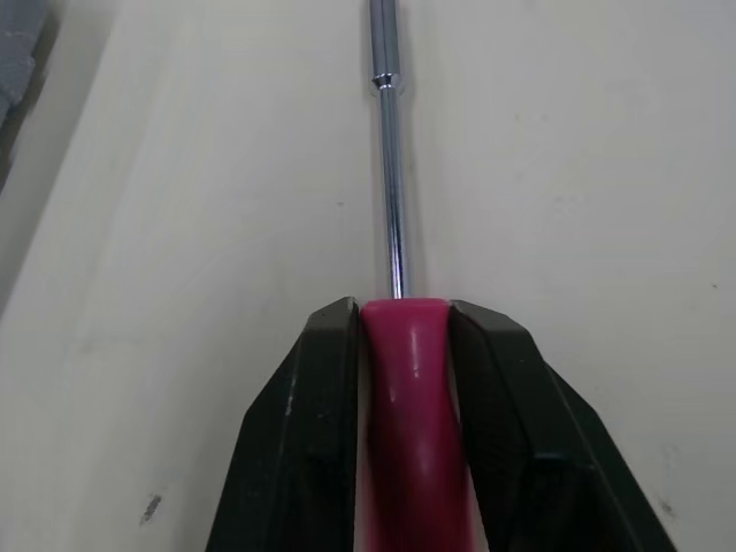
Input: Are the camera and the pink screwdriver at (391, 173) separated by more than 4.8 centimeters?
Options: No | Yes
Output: Yes
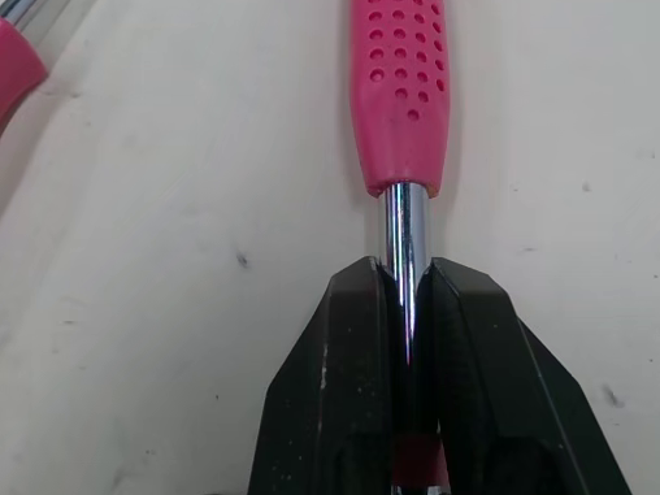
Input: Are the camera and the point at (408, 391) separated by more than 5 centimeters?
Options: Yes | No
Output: Yes
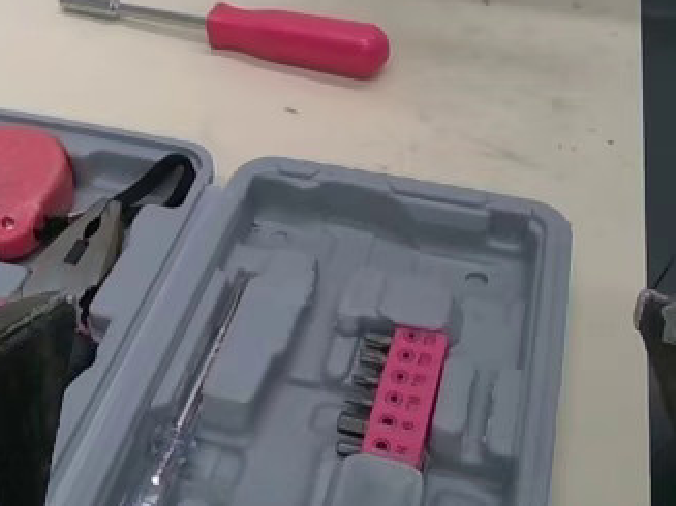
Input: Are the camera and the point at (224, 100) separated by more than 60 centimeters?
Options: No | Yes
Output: No
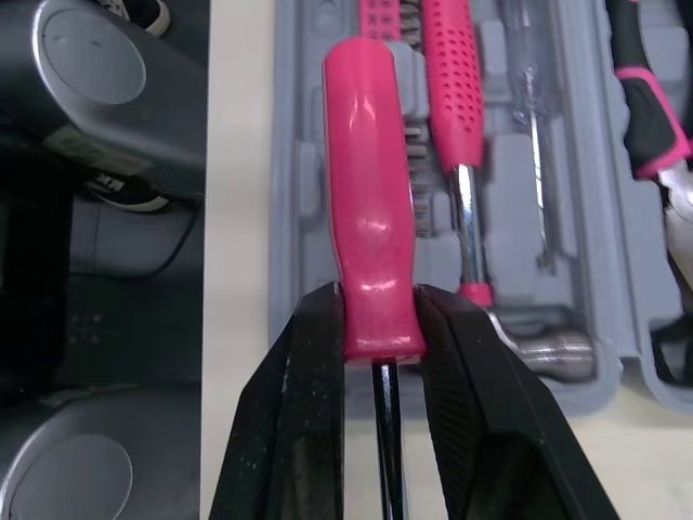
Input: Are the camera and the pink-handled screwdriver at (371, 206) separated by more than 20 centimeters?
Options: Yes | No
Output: No
